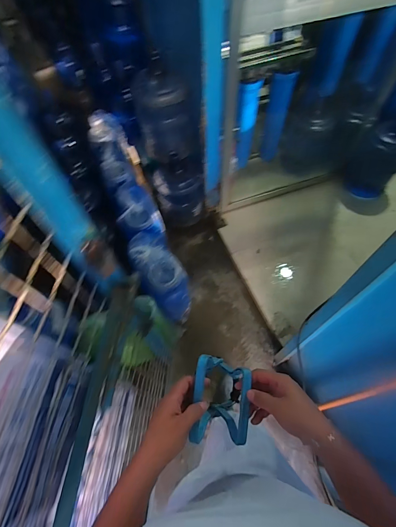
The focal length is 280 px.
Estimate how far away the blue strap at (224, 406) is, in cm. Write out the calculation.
Edges: (205, 354), (198, 444)
Physical size ≈ 14.5 cm
Size in the image = √((205 − 198)² + (444 − 354)²) = 90 px
Depth = focal length × physical size ÷ size in the image = 280 × 14.5 ÷ 90 = 45.1 cm
